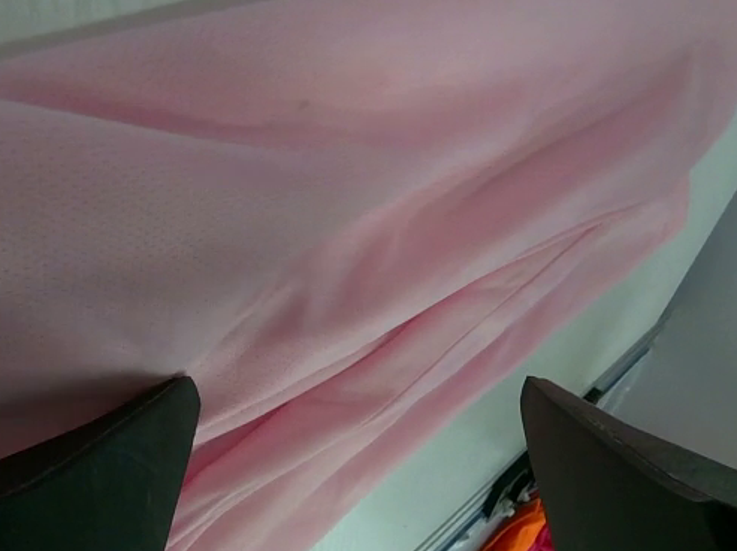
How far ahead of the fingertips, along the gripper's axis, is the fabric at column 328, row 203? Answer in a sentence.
The gripper's remaining advance to be level with the fabric at column 328, row 203 is 22 mm.
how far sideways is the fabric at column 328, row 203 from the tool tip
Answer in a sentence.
The off-center distance of the fabric at column 328, row 203 from the gripper centerline is 6 mm left.
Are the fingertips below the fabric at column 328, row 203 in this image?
Yes.
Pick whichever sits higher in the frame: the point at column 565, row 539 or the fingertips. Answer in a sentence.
In the frame, the fingertips appear higher than the point at column 565, row 539.
